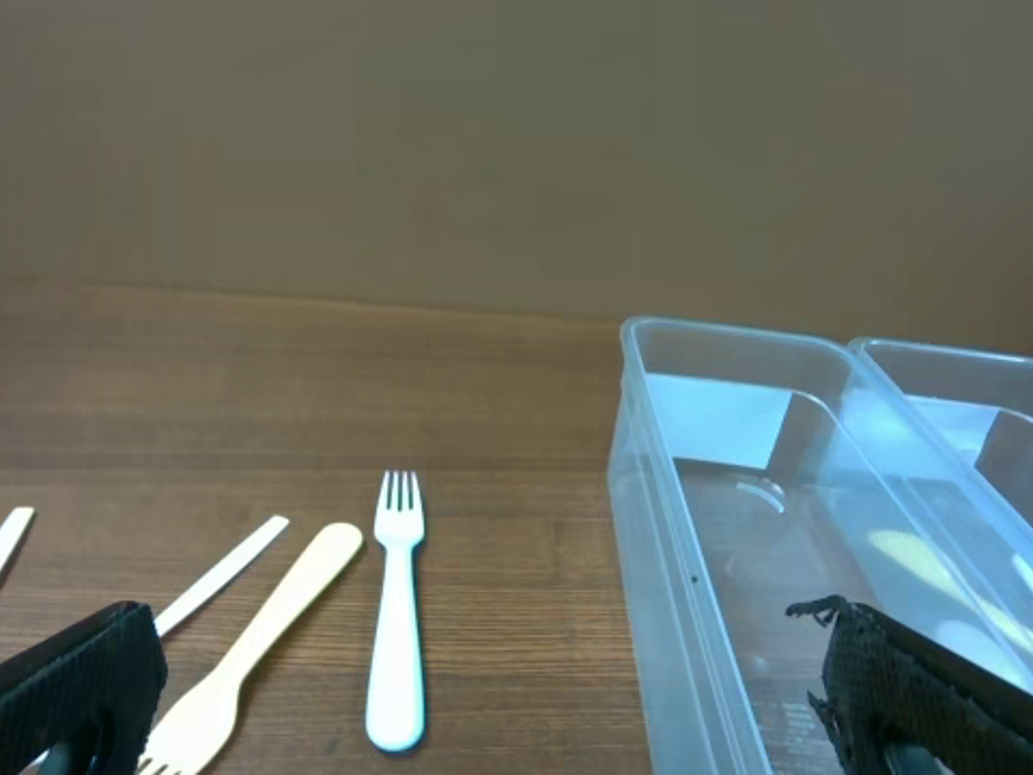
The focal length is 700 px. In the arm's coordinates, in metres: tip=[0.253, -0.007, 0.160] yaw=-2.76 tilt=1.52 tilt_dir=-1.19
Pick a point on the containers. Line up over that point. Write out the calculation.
Containers: at (668, 541)
Spot straight below the gripper: below the picture
Offset right in the picture ≈ 0.072 m
Offset up in the picture ≈ 0.125 m
Picture right, in the arm's axes = (cos(yaw), sin(yaw)) = (cos(-2.76), sin(-2.76)) = (-0.928, -0.372)
Picture up, in the arm's axes = (-sin(yaw), cos(yaw)) = (0.372, -0.928)
Move = offset right × picture right + offset up × picture up = 0.072 × (-0.928, -0.372) + 0.125 × (0.372, -0.928) = (-0.020, -0.143) m
Goal = tip + move = (0.253, -0.007) + (-0.020, -0.143) = (0.233, -0.150) m
Distance to move = √((-0.020)² + (-0.143)²) = 0.144 m
Lined up to begin with (within 0.02 m)? 0.144 ≥ 0.02, so no
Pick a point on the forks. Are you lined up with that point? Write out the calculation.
Forks: at (392, 614)
Spot straight below the gripper: below the picture
Offset right in the picture ≈ -0.028 m
Offset up in the picture ≈ 0.157 m
Picture right, in the arm's axes = (cos(yaw), sin(yaw)) = (cos(-2.76), sin(-2.76)) = (-0.928, -0.372)
Picture up, in the arm's axes = (-sin(yaw), cos(yaw)) = (0.372, -0.928)
Move = offset right × picture right + offset up × picture up = -0.028 × (-0.928, -0.372) + 0.157 × (0.372, -0.928) = (0.084, -0.135) m
Goal = tip + move = (0.253, -0.007) + (0.084, -0.135) = (0.337, -0.142) m
Distance to move = √(0.084² + (-0.135)²) = 0.159 m
Lined up (within 0.02 m)? 0.159 ≥ 0.02, so no
